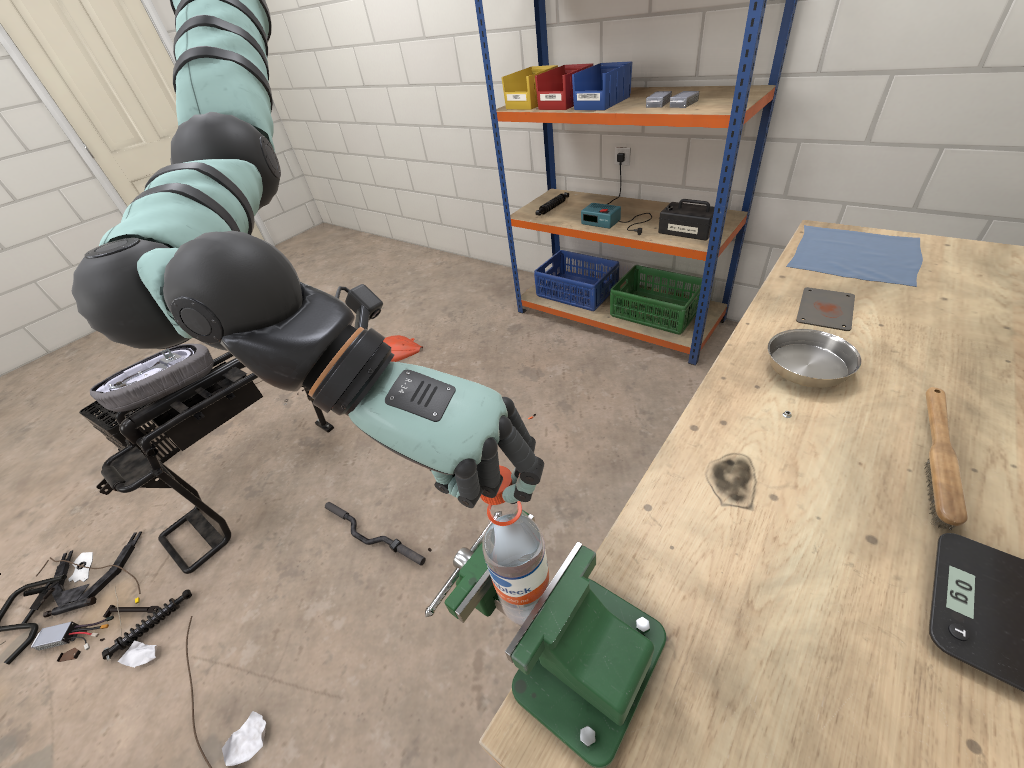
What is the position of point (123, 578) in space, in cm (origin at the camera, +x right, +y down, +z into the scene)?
(-151.2, 75.7, 174.7)

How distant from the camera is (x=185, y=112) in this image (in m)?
0.48

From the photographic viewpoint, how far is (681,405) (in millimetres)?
2045

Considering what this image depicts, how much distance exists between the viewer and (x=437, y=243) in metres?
3.59

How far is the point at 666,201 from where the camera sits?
7.510 ft

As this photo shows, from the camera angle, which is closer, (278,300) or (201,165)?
(278,300)

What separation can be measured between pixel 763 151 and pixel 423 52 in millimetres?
1982

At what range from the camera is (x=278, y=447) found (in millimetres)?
2177

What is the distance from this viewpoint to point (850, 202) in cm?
183.9

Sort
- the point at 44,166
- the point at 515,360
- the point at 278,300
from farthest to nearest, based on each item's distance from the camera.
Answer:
the point at 44,166 > the point at 515,360 > the point at 278,300

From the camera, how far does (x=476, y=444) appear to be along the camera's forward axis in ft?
0.97

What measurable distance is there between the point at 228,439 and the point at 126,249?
2.34 meters

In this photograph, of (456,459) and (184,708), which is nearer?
(456,459)

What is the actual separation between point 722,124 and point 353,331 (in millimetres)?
1736

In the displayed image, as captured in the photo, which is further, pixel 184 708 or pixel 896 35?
pixel 896 35

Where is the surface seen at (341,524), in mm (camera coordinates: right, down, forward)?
(-685, 564, 1804)

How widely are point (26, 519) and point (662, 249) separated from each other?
3108 mm

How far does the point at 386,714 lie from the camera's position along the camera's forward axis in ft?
4.27

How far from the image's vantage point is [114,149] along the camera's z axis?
122.62 inches

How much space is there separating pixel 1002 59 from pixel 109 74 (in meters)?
4.59

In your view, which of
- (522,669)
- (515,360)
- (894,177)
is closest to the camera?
(522,669)

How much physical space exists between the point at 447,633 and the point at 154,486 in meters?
1.12

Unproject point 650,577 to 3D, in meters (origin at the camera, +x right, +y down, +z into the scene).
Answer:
(0.188, 0.263, 0.611)
